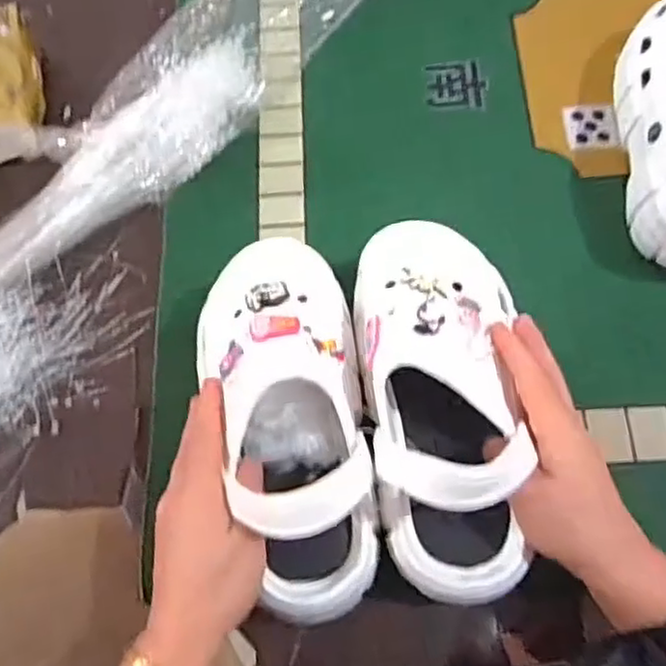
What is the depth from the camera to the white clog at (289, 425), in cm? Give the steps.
Opposite edges: (257, 242), (314, 625)
Actual size parallel to the image plane ≈ 24.8 cm
Size in pixels = √((314 − 257)² + (625 − 242)²) = 387 px
Focal length ≈ 690 px
Depth = focal length × actual size / size in pixels = 690 × 24.8 / 387 = 44.2 cm
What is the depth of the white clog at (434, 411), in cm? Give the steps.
Opposite edges: (420, 219), (477, 604)
Actual size parallel to the image plane ≈ 23.7 cm
Size in pixels = √((477 − 420)² + (604 − 219)²) = 389 px
Depth = focal length × actual size / size in pixels = 690 × 23.7 / 389 = 42.0 cm
